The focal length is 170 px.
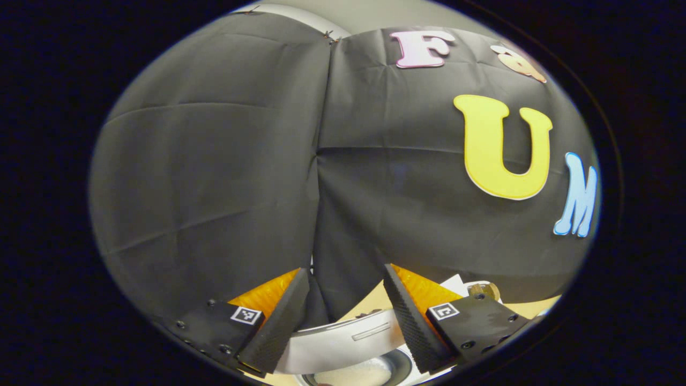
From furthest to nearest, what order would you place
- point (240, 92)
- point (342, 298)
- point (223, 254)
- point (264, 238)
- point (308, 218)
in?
point (342, 298) → point (308, 218) → point (264, 238) → point (223, 254) → point (240, 92)

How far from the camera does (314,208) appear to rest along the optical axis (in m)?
0.69

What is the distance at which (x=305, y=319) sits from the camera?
0.77 metres

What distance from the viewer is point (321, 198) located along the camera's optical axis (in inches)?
26.34

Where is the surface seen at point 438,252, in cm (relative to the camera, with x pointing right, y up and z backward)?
(30.2, -20.3, -45.5)

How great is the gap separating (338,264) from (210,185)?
614mm

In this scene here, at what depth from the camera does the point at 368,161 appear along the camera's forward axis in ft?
1.77

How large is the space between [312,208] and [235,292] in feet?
1.73

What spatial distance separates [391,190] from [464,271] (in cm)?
40.3

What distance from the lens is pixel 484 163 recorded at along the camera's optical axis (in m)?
0.33

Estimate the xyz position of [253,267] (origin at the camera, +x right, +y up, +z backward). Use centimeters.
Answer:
(-33.8, -30.4, -52.5)

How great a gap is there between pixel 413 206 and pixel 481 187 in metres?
0.22

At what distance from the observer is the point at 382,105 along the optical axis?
480 mm

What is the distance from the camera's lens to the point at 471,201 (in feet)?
1.25

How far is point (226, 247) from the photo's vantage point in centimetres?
44.5

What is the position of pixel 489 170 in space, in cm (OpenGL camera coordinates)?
(39.1, 7.8, -32.8)

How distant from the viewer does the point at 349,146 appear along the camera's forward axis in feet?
1.86

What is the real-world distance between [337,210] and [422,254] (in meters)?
0.35

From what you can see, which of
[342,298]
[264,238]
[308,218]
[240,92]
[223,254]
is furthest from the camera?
[342,298]

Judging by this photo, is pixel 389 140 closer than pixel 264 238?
Yes

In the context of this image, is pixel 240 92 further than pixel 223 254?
No

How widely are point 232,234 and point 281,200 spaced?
224mm

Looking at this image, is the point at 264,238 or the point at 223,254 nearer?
the point at 223,254
